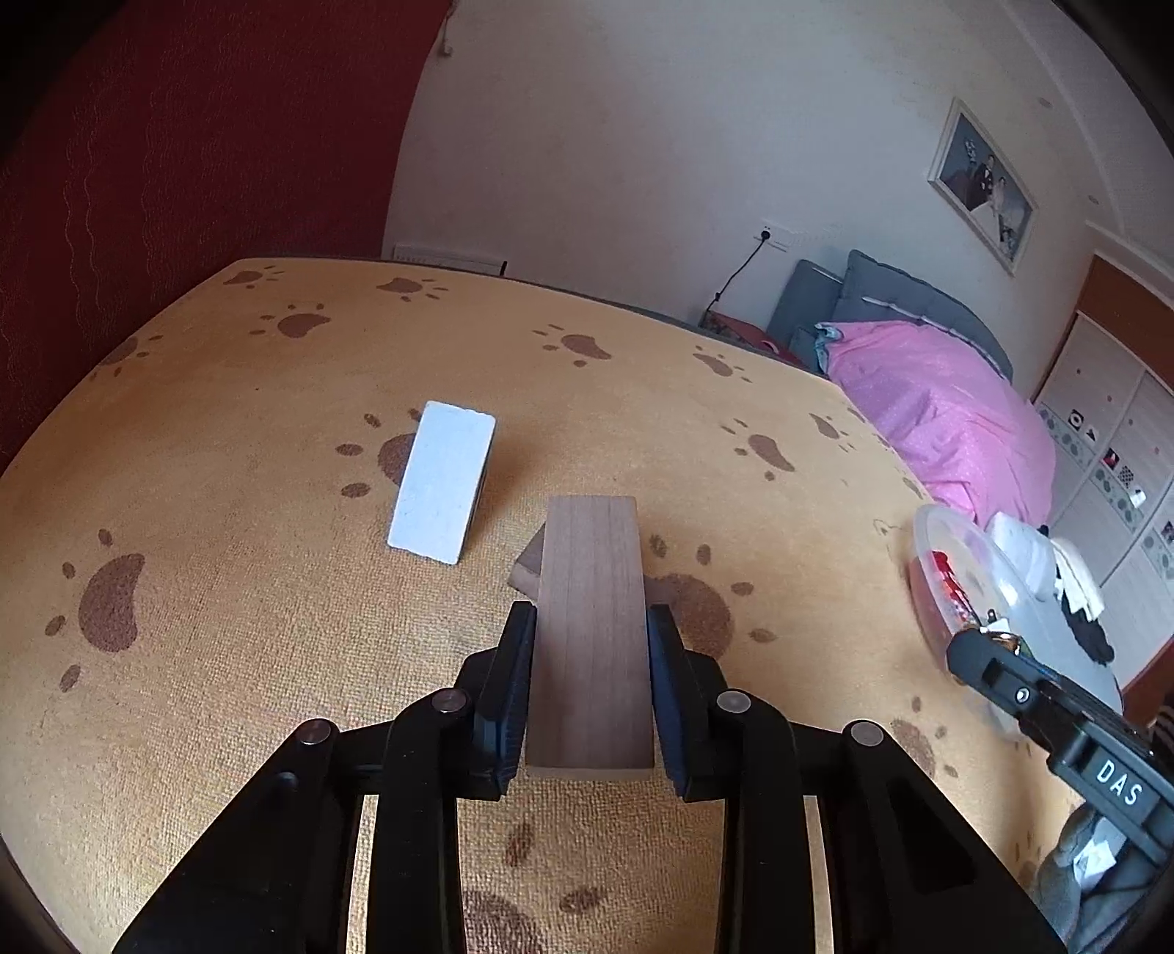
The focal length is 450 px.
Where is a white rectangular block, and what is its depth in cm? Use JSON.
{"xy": [450, 448], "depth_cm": 16.5}
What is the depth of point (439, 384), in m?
0.247
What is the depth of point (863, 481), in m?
0.347
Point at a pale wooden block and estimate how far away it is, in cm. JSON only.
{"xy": [588, 723], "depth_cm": 9.6}
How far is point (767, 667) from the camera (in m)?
0.174
